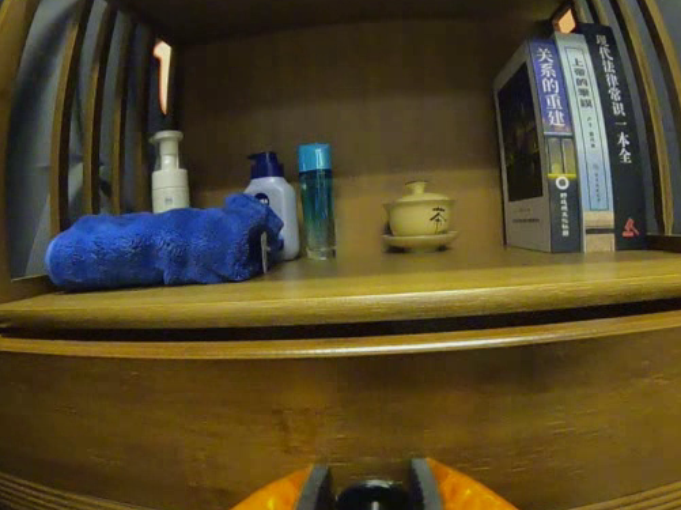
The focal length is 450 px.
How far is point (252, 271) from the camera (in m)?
0.328
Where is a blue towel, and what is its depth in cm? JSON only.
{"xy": [186, 244], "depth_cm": 29.2}
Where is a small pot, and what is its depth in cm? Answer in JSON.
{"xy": [422, 214], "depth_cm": 48.8}
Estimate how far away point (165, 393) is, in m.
0.159
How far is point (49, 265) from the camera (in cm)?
28.5
